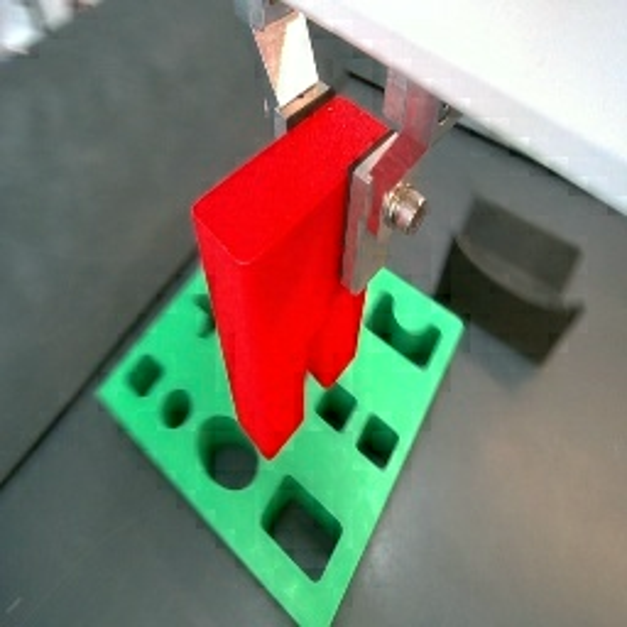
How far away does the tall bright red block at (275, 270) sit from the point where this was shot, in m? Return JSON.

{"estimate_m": 0.115}

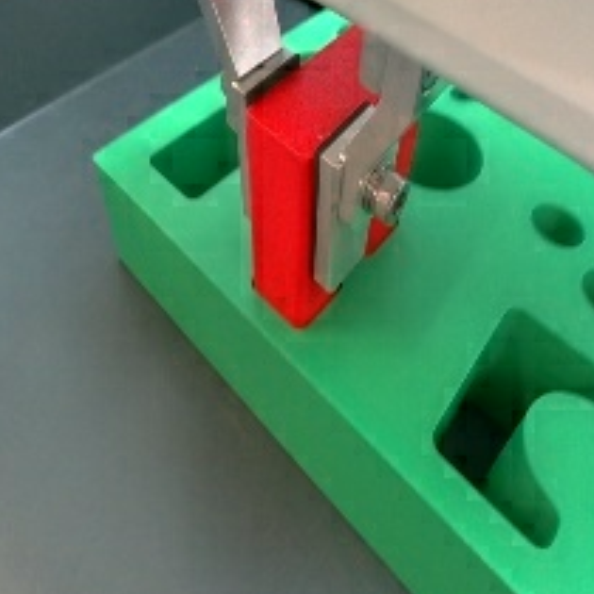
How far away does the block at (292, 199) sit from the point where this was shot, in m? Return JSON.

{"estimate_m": 0.122}

